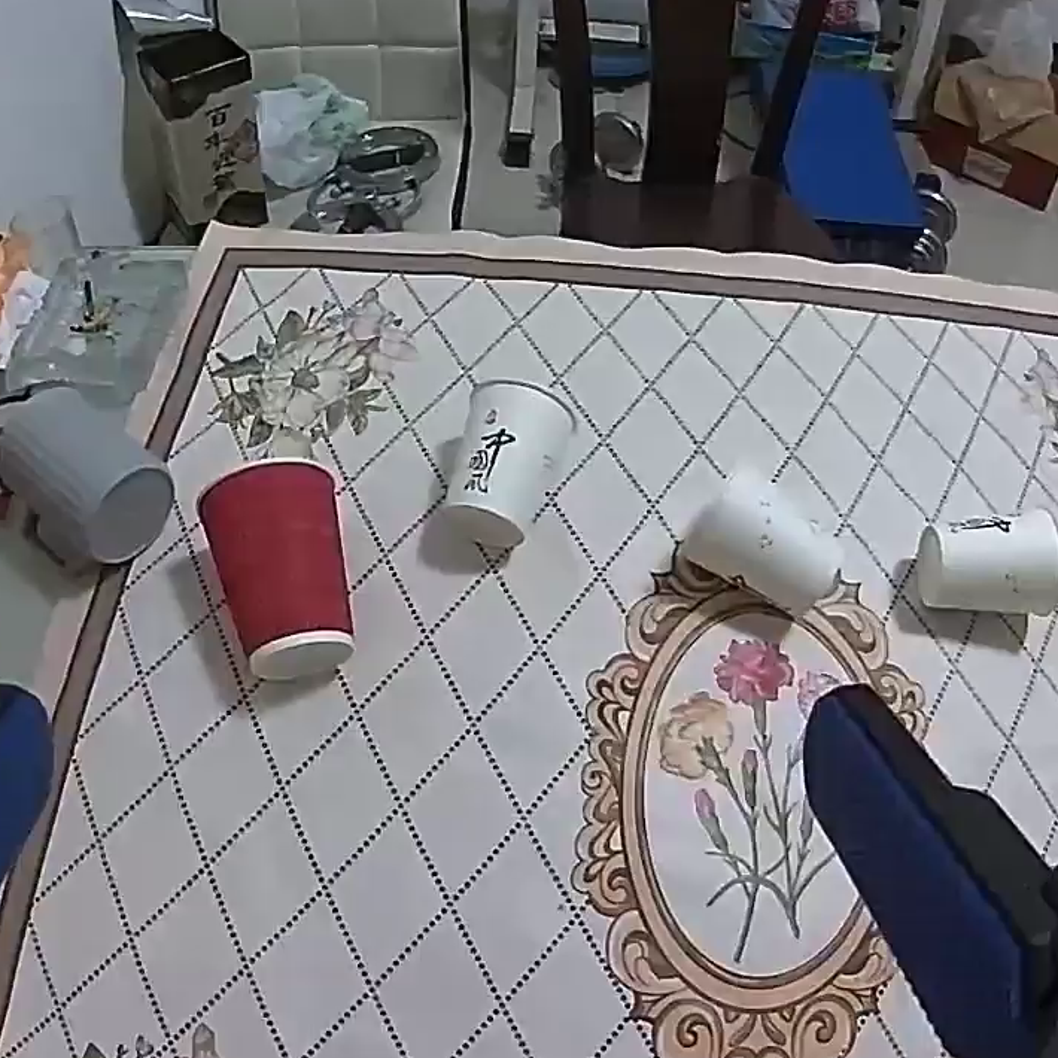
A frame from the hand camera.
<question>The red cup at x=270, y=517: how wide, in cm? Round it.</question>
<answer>7</answer>
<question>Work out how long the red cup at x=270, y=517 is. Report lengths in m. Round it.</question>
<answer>0.13</answer>
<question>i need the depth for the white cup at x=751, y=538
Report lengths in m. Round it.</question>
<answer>0.51</answer>
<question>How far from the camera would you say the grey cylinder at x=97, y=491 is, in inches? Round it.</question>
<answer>21</answer>
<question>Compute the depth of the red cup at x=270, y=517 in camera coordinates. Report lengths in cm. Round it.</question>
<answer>51</answer>
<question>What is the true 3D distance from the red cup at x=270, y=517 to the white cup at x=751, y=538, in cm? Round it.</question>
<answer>28</answer>
